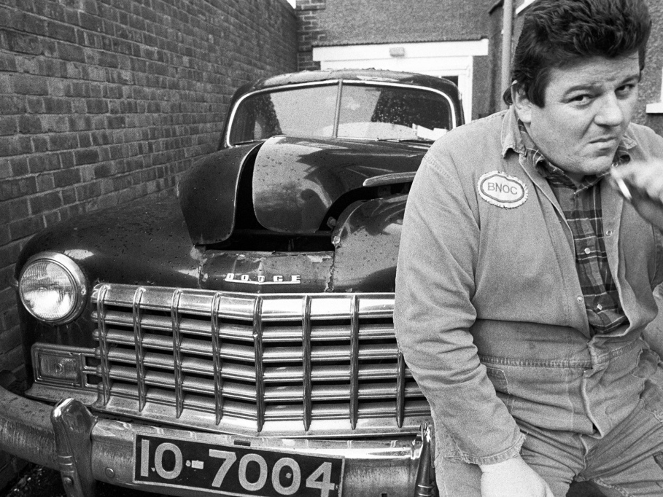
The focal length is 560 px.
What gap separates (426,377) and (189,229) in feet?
3.51

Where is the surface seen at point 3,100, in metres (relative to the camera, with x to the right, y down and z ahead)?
(-1.53, -0.69, 2.57)

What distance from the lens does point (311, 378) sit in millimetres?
1729

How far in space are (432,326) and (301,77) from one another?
8.20 feet

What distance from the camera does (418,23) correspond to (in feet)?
35.4

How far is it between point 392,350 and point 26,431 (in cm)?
122

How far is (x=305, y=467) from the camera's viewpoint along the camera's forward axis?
159 cm

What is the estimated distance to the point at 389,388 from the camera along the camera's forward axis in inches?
69.5

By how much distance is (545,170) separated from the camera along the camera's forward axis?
50.0 inches

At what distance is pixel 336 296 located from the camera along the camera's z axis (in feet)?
5.51

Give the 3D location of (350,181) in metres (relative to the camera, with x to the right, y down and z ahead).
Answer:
(0.07, -0.25, 2.12)

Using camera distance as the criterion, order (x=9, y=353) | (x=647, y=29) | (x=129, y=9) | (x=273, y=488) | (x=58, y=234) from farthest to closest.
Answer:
(x=129, y=9)
(x=9, y=353)
(x=58, y=234)
(x=273, y=488)
(x=647, y=29)

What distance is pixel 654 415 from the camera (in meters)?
1.41

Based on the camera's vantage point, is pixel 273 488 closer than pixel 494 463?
No

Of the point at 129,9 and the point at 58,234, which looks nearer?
the point at 58,234

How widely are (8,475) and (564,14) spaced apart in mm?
2711

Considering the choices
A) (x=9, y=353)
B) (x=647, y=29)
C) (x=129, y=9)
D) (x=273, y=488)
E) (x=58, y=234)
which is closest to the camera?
(x=647, y=29)

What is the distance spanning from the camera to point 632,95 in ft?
3.90

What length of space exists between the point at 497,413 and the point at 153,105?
4.05 m

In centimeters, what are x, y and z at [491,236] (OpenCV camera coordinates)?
(35, -3, 123)

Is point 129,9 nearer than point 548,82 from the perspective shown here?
No

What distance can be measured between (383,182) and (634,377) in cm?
112

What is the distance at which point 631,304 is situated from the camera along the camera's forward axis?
1274 mm
